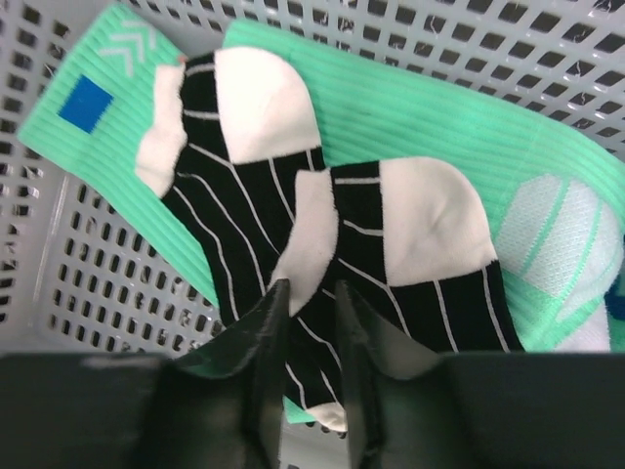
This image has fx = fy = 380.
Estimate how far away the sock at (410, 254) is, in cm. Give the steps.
Real size ≈ 8.1 cm
Opposite edges: (283, 254), (495, 254)
Size in pixels = 495 - 283 = 212 px
Depth = focal length · real size / size in pixels = 380 · 8.1 / 212 = 14.5 cm
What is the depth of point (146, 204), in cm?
19.5
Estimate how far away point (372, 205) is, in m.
0.149
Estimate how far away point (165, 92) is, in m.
0.170
